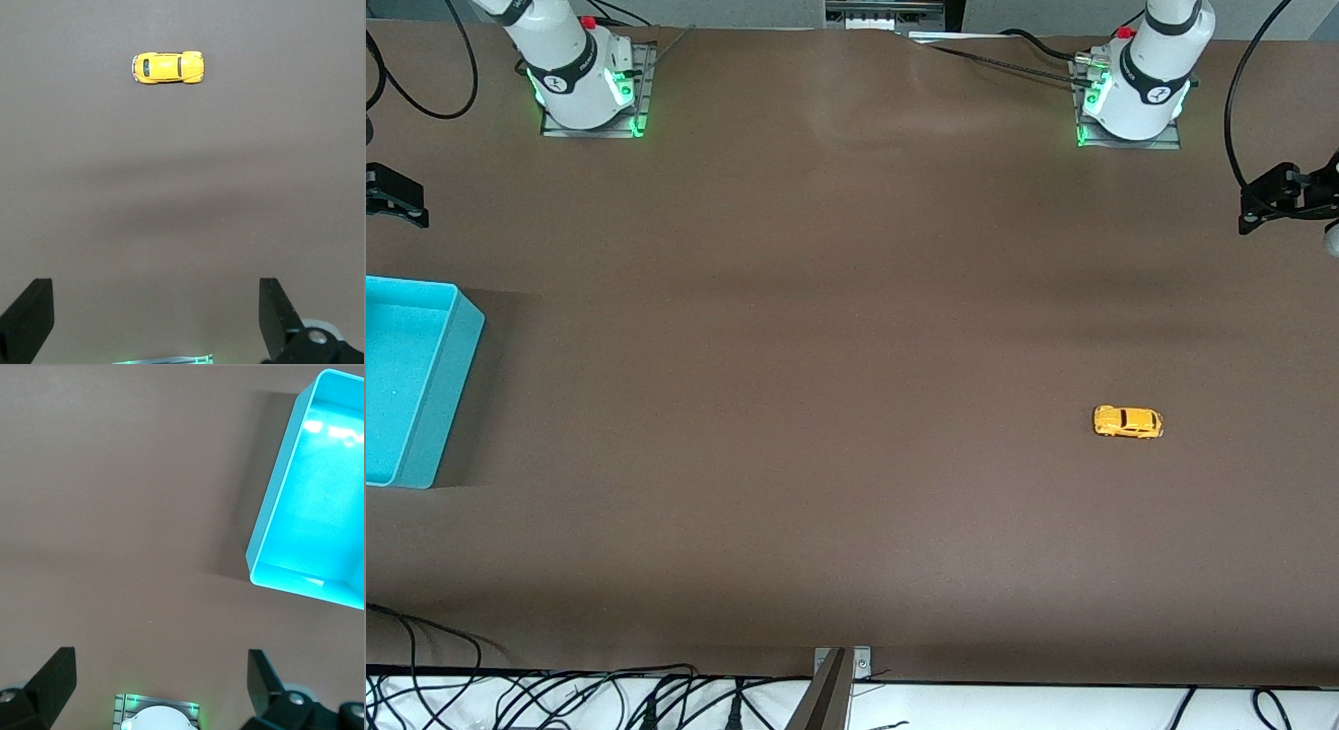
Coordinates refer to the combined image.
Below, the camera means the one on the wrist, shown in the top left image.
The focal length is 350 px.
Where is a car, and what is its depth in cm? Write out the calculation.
Pixel: (169, 68)
Endpoints: (133, 68), (203, 66)
Size in the image = sqrt((203 - 133)^2 + (68 - 66)^2) = 70 px
True size ≈ 10.9 cm
Depth = focal length * true size / size in the image = 350 * 10.9 / 70 = 54.5 cm
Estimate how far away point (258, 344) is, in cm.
66.3
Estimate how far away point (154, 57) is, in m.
0.52
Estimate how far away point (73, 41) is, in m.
0.54
